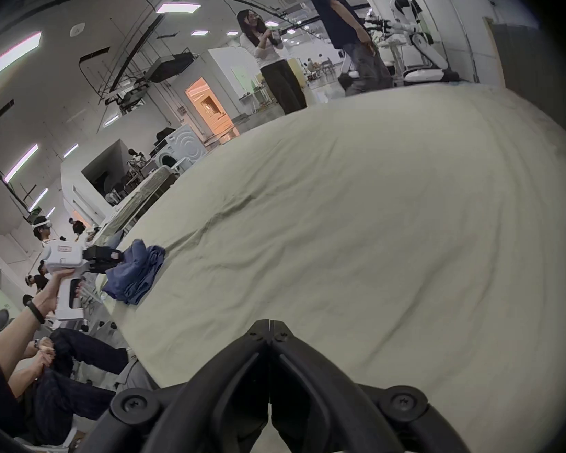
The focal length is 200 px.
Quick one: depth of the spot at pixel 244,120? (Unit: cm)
About 627.8cm.
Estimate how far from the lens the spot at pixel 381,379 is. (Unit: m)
About 0.109m.
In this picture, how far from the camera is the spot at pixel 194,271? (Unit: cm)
About 31.1cm.
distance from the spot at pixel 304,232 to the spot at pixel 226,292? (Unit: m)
About 0.133m.
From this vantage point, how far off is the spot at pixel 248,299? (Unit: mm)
About 220mm.
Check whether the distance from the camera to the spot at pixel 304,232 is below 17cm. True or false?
False.
